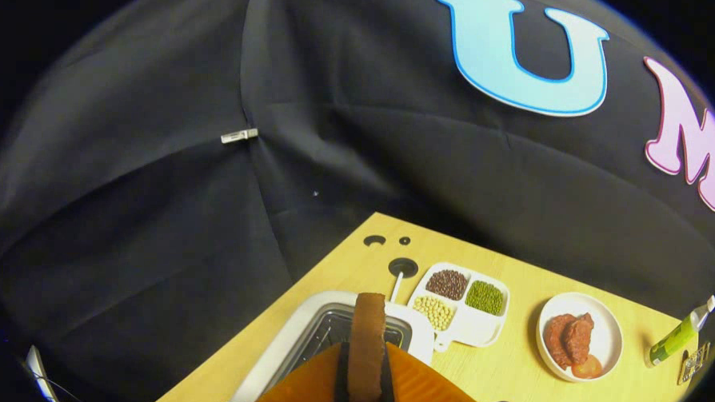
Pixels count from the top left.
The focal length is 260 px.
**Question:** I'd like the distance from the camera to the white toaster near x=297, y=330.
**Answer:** 0.180 m

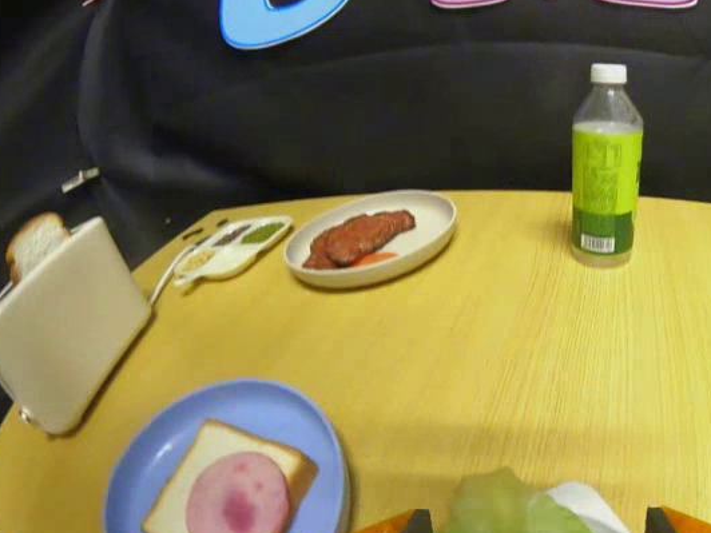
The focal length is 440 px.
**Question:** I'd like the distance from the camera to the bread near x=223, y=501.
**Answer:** 0.220 m

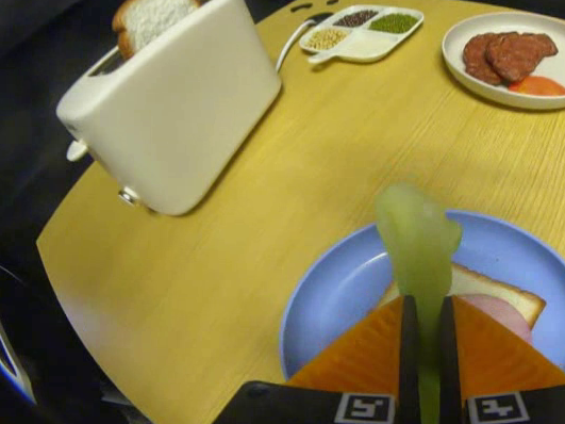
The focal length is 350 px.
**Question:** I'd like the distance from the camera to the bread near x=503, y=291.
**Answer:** 0.174 m

